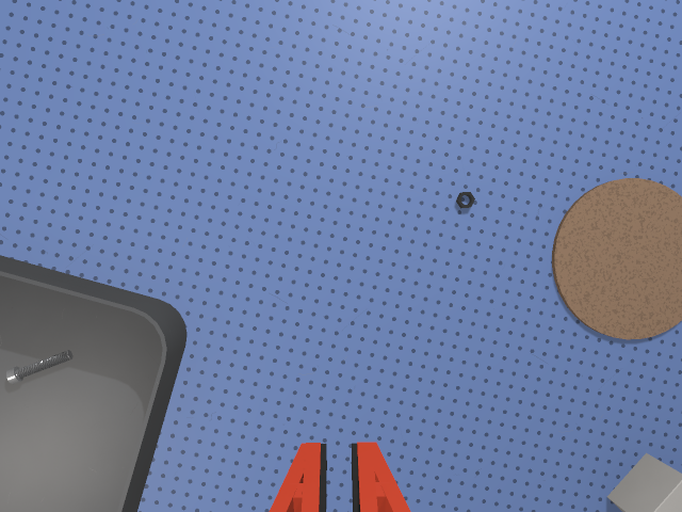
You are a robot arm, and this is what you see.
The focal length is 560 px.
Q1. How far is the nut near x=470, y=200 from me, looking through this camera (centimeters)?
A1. 35.3 cm

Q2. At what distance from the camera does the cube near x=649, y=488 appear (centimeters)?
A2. 34.2 cm

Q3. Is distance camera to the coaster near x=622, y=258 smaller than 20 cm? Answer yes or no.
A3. no

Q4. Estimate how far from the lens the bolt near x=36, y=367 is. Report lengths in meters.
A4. 0.327 m

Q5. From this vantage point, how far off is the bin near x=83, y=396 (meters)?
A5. 0.337 m

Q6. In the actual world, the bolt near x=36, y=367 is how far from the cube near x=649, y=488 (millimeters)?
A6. 374 mm

